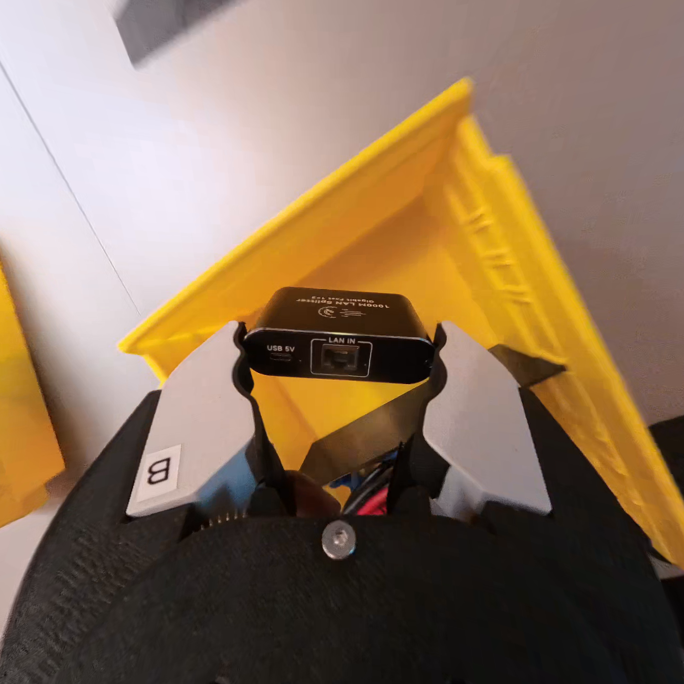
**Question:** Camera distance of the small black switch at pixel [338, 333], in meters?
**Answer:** 0.110 m

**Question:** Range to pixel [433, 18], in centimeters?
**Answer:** 19.3 cm

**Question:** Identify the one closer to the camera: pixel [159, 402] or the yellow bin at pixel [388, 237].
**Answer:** Pixel [159, 402]

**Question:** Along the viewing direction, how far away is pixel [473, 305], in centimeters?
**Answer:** 22.6 cm

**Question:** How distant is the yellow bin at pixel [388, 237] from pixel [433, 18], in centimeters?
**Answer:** 14.1 cm

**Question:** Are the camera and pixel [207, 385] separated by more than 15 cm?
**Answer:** Nope

